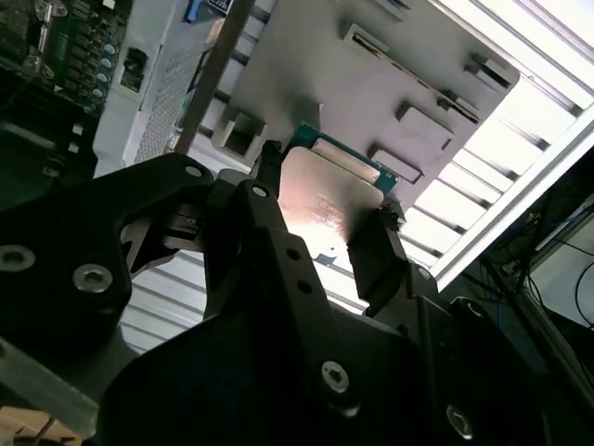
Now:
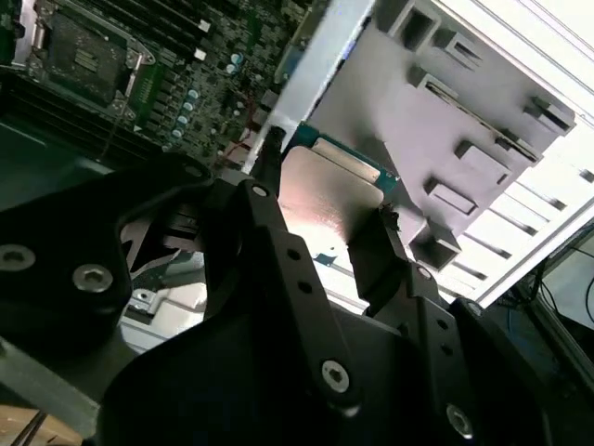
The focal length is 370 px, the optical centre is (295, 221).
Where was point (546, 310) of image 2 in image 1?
[533, 305]
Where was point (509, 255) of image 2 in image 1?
[464, 231]
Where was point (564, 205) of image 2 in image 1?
[518, 176]
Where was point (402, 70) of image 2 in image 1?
[333, 24]
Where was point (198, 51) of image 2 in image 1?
[106, 1]
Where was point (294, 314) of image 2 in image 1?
on the gripper
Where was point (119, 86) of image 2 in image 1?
[31, 40]
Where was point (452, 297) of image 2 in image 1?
hidden
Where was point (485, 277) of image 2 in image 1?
[441, 254]
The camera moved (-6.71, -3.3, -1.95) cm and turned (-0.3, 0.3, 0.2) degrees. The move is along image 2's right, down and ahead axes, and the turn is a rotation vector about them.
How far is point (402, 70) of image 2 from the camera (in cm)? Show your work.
Same point in image 1: (333, 24)
Lens distortion: small
With the camera's turn undone = (333, 24) rotated by (0.3, -0.3, -0.2) degrees = (330, 21)
Shift in x = 330 - 402 = -72 px
Pixels from centre = 330 - 295 = 35 px
Depth = (focal length × move right - pixels from centre × move ahead) / shift = (370 × (-6.71) - 35 × (-1.95)) / (-72) = (-2482.7 - (-68.25)) / (-72) = -2414.45 / (-72) = 33.5 cm
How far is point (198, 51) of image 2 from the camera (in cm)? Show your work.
Same point in image 1: (106, 1)
Lens distortion: small
With the camera's turn undone = (106, 1) rotated by (0.3, -0.3, -0.2) degrees = (102, -2)
Shift in x = 102 - 198 = -96 px
Pixels from centre = 102 - 295 = -193 px
Depth = (focal length × move right - pixels from centre × move ahead) / shift = (370 × (-6.71) - (-193) × (-1.95)) / (-96) = (-2482.7 - 376.35) / (-96) = -2859.05 / (-96) = 29.8 cm
